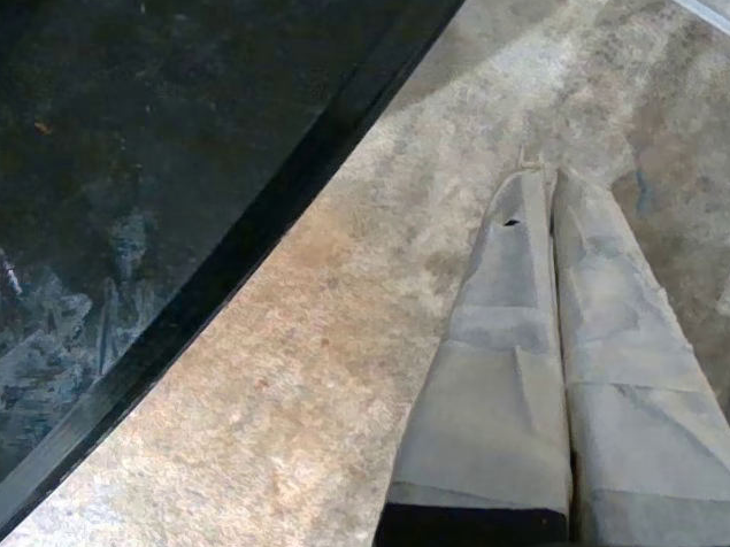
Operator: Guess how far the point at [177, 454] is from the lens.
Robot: 0.590 m
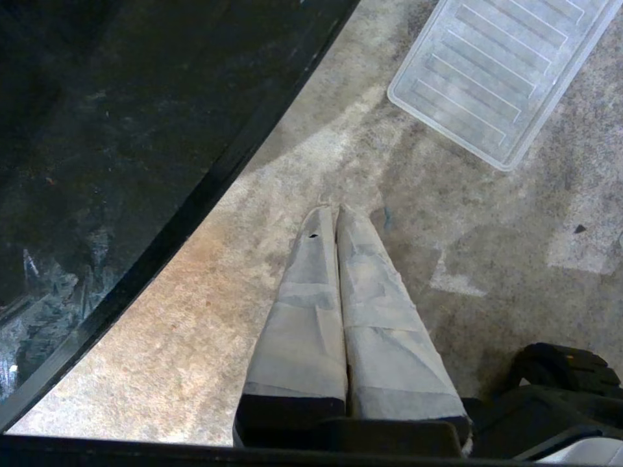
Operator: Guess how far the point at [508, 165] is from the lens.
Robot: 0.532 m
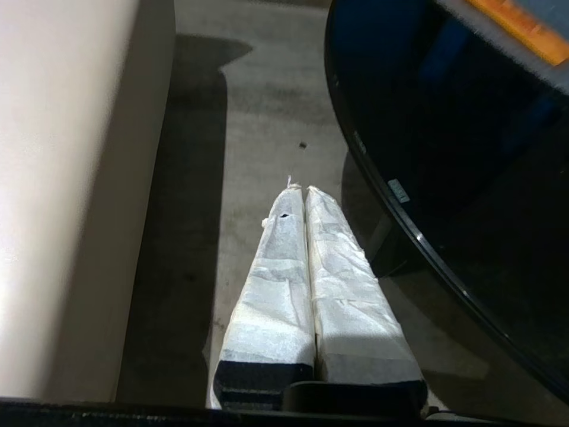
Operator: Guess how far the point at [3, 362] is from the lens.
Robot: 0.248 m
